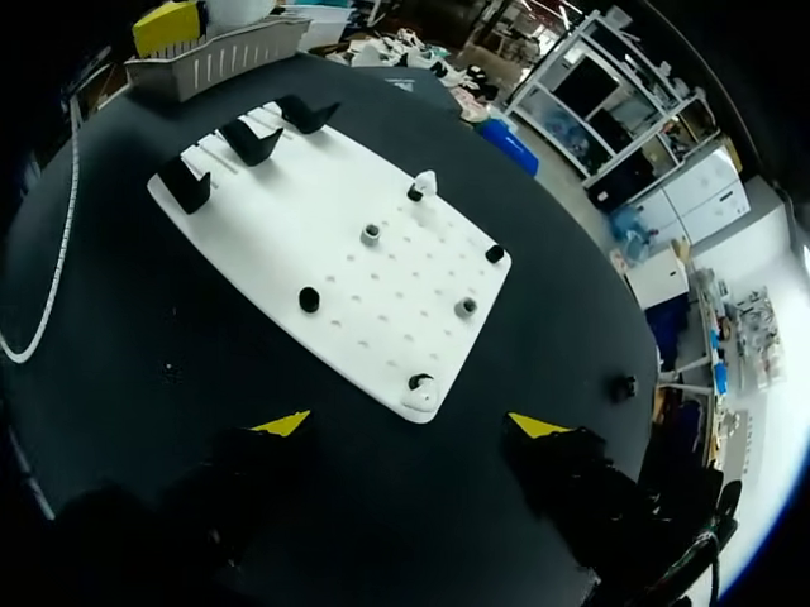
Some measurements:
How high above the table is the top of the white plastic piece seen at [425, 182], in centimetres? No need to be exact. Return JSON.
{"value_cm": 4}
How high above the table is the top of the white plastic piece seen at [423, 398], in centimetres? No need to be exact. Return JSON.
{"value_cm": 4}
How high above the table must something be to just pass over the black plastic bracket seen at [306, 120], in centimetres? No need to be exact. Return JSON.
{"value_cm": 4}
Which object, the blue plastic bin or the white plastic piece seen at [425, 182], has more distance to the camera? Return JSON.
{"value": "blue plastic bin"}
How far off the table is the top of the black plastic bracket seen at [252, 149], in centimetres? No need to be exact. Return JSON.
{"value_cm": 4}
